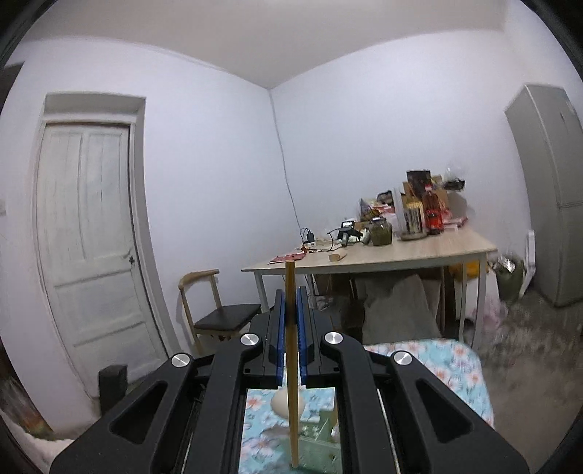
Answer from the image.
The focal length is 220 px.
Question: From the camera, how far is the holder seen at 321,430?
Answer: around 0.25 m

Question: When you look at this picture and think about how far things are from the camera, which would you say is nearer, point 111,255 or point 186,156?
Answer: point 111,255

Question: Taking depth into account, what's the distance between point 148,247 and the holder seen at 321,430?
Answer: around 1.45 m

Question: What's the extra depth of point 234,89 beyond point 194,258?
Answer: around 0.53 m

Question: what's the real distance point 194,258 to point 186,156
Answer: around 0.79 m

